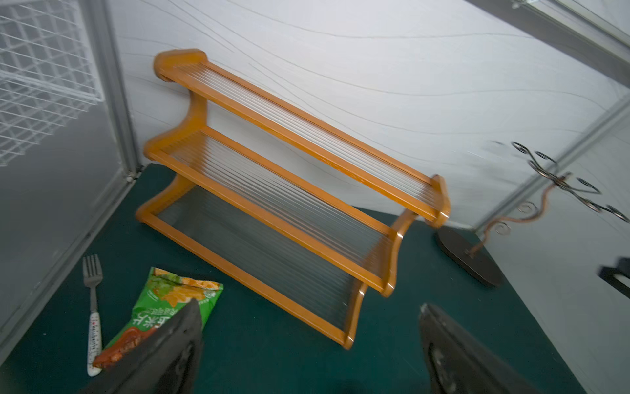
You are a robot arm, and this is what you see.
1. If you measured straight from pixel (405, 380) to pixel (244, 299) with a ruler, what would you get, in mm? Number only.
340
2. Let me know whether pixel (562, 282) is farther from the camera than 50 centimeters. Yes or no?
Yes
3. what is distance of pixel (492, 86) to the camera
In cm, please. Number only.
52.4
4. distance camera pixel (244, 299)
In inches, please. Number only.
16.9
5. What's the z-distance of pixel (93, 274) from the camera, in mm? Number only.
382
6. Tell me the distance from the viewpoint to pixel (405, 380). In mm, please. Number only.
422
